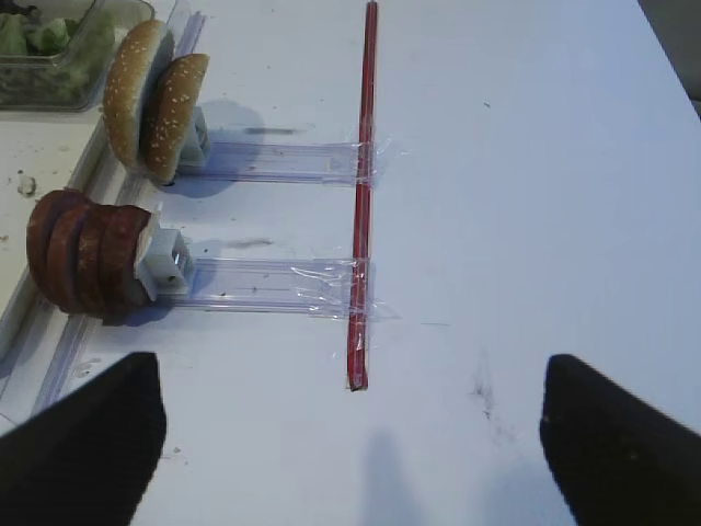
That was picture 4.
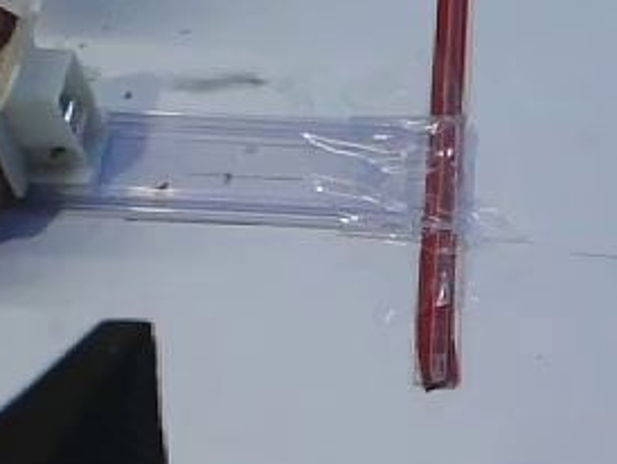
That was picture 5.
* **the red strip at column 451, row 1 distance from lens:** 36.6 centimeters.
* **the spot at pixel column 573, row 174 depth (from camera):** 33.0 centimeters.
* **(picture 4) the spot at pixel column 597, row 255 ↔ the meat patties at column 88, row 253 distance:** 30.5 centimeters.
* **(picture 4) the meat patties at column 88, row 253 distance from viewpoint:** 28.1 centimeters.
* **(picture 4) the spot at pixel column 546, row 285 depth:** 33.7 centimeters.
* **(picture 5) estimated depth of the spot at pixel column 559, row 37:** 35.5 centimeters.
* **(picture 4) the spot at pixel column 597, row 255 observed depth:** 35.0 centimeters.
